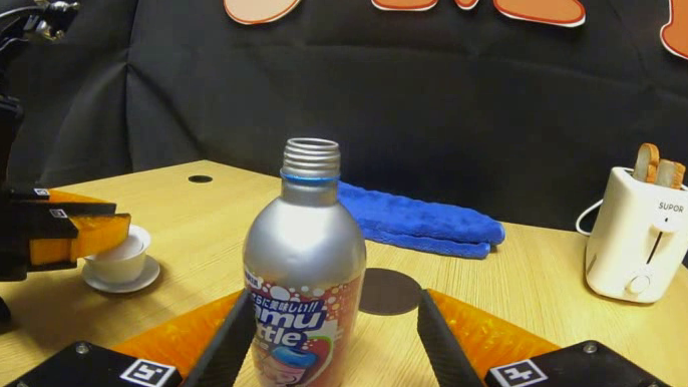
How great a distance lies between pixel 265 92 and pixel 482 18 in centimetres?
46.6

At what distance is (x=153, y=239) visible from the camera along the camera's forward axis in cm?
40.2

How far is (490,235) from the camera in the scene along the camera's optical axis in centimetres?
44.5

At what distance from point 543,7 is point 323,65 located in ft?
1.36

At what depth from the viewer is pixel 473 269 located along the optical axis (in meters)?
0.41

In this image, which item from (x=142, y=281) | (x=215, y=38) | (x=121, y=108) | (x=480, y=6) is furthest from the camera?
(x=121, y=108)

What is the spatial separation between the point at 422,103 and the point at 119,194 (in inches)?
24.16

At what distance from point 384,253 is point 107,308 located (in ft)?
1.18

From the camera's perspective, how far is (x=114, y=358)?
0.233 ft

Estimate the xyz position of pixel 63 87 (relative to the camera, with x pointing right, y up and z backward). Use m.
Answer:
(-0.841, 0.325, -0.642)

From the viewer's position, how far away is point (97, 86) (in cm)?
69.6

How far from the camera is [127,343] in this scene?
0.09 meters

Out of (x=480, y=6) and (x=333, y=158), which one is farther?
(x=480, y=6)

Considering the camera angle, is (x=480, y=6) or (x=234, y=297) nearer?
(x=234, y=297)

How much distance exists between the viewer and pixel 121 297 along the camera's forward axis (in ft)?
0.88

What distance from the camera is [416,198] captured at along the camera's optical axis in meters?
0.60

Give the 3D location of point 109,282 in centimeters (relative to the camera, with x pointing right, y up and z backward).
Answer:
(-24.6, -11.7, -26.7)

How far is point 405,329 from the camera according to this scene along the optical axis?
290 mm

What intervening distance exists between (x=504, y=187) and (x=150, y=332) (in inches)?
22.16

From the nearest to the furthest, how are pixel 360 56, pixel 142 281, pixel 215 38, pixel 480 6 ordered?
1. pixel 142 281
2. pixel 480 6
3. pixel 360 56
4. pixel 215 38

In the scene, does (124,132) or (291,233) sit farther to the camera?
(124,132)

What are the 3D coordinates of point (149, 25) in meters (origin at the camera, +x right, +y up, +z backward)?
(-0.588, 0.554, -0.717)

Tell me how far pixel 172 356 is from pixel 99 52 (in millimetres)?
1031
